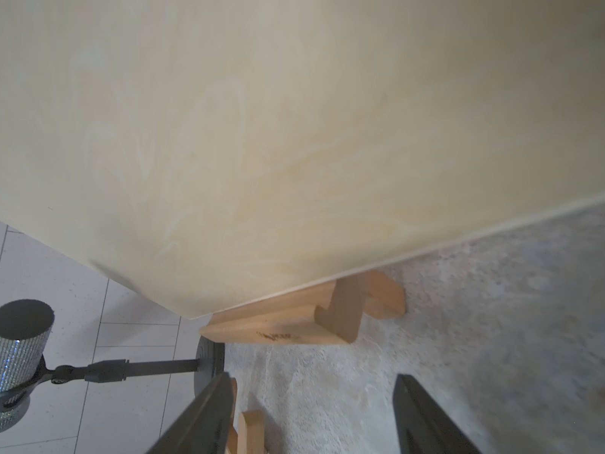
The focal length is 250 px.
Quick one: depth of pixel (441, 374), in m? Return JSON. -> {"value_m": 0.10}
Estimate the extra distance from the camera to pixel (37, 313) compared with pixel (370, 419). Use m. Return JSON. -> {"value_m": 0.13}
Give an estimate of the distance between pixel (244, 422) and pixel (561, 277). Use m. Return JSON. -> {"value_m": 0.21}
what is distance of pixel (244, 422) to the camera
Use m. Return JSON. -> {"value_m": 0.19}
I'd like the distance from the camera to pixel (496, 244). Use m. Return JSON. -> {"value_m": 0.10}
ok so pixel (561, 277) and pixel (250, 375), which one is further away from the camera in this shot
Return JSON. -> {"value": "pixel (250, 375)"}
